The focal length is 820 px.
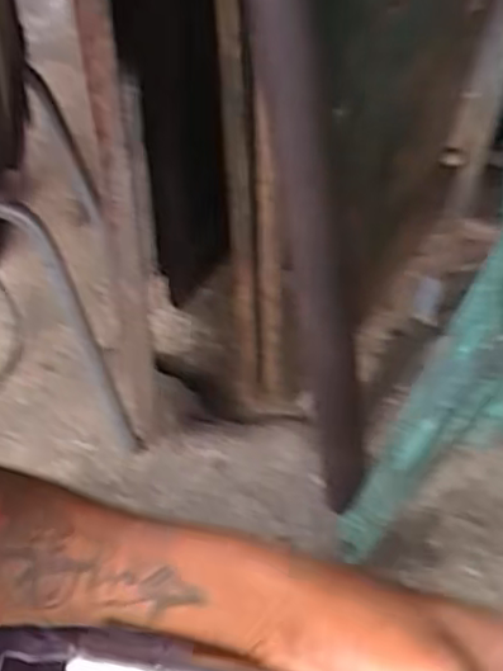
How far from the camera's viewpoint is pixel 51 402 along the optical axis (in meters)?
1.000

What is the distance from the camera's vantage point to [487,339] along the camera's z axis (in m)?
0.630

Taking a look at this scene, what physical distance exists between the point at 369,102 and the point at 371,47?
0.216 ft

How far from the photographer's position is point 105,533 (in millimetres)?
357

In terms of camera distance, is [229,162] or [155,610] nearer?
[155,610]

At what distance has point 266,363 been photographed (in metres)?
0.946

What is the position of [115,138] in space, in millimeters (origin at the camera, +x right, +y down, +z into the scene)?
(-101, -139, 632)

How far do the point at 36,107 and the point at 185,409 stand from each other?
1.252 feet

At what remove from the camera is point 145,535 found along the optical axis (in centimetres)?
35.3

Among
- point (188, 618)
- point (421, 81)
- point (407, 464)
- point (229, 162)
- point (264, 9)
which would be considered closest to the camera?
point (188, 618)

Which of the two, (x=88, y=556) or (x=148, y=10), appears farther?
(x=148, y=10)

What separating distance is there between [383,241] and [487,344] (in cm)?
46.2

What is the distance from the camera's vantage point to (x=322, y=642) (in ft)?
0.996

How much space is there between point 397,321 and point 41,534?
0.817 m

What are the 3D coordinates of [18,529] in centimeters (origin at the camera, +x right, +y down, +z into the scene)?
(-10.7, 8.8, 35.9)

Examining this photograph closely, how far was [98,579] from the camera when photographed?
35.1 cm

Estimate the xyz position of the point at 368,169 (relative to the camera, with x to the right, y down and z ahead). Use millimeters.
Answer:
(122, -173, 986)

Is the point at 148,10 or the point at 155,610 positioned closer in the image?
the point at 155,610

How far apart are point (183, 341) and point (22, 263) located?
267 mm

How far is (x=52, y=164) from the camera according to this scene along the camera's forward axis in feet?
4.352

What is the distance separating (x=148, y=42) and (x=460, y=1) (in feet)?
1.388

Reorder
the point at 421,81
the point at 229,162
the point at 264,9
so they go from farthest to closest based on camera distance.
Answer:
the point at 421,81 → the point at 229,162 → the point at 264,9

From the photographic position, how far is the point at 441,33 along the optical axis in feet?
3.546
